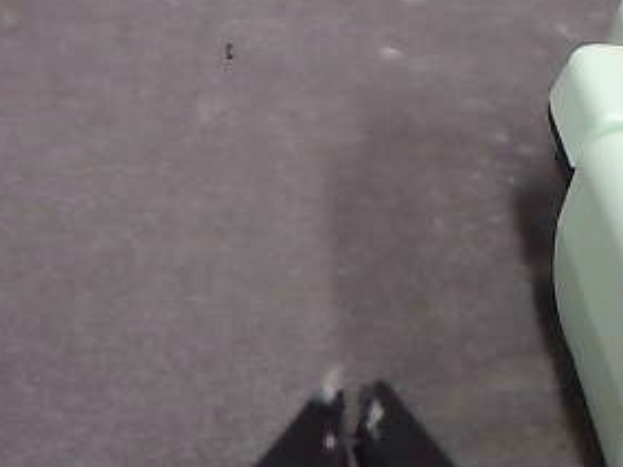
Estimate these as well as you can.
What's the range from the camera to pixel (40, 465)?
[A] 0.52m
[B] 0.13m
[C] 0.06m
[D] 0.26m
D
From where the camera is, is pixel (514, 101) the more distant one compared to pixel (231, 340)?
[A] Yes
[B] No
A
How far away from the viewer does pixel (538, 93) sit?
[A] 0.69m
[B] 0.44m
B
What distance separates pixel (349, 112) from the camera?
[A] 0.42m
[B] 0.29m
A
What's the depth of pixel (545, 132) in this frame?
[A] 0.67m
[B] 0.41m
B
